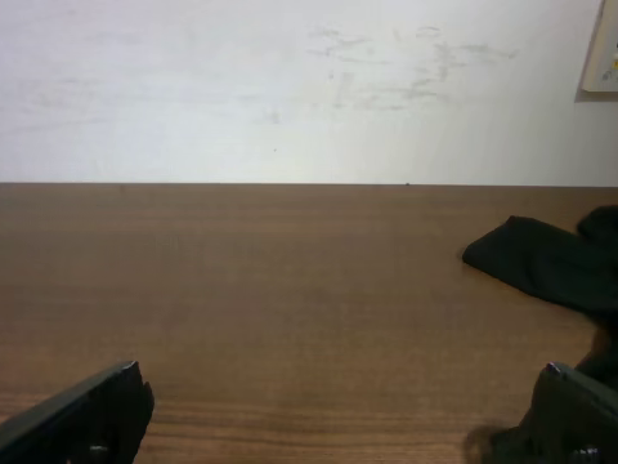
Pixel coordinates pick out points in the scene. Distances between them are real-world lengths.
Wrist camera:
### Please give distance of pixel (144,58) from pixel (88,333).
37.1 cm.

### Kindly provide the distance between pixel (582,333) and pixel (488,349).
8.8 cm.

### I want to know how far pixel (488,349) is from the camera.
32.5 cm.

### Taking 19 cm as the threshold, is pixel (525,389) beyond it from the camera? Answer yes or no.
Yes.

### How far is pixel (88,333) from where the picture was taken?
36.3 cm.

### Determine whether pixel (139,156) is positioned farther from the camera than pixel (582,333). Answer yes or no.
Yes.

### What's the depth of pixel (607,156) in this frame?
58.6 cm.

### Estimate the camera's range to pixel (144,58).
56.1 cm.

